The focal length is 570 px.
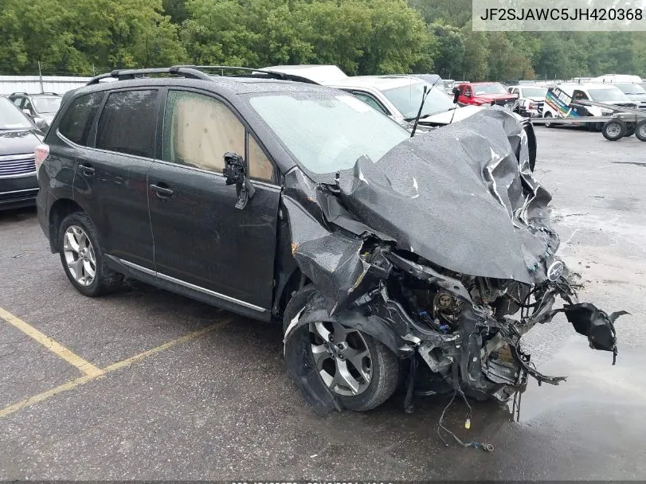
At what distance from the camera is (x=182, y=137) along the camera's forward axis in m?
4.19

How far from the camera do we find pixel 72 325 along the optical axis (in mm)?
4684

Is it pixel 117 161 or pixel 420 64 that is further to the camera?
pixel 420 64

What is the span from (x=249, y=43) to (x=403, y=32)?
39.2ft

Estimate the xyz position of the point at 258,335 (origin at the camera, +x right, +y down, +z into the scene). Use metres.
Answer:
(-0.50, 0.73, 4.44)

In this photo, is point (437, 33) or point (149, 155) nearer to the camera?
point (149, 155)

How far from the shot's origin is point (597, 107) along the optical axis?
1936 cm

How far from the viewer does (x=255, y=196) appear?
363 centimetres

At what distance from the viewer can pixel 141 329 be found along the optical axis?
4583 mm

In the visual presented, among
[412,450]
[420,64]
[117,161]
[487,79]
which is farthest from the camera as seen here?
[487,79]

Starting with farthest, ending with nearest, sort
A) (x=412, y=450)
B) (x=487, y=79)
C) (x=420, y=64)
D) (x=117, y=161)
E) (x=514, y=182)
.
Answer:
(x=487, y=79) → (x=420, y=64) → (x=117, y=161) → (x=514, y=182) → (x=412, y=450)

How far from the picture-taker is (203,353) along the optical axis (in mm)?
4174

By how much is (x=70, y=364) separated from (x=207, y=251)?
1.28m

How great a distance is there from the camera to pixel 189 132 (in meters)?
4.15

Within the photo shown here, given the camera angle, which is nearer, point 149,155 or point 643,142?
point 149,155

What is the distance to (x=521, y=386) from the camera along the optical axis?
3384 millimetres

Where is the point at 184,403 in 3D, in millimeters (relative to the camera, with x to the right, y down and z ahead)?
(-862, 1009, 3551)

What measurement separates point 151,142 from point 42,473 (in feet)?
7.95

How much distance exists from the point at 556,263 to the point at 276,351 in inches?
80.3

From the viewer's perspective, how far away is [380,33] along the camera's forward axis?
39.3m

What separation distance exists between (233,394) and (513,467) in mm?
1709

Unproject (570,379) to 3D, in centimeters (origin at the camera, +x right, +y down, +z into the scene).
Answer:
(163, 90, 375)

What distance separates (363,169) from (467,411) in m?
1.57
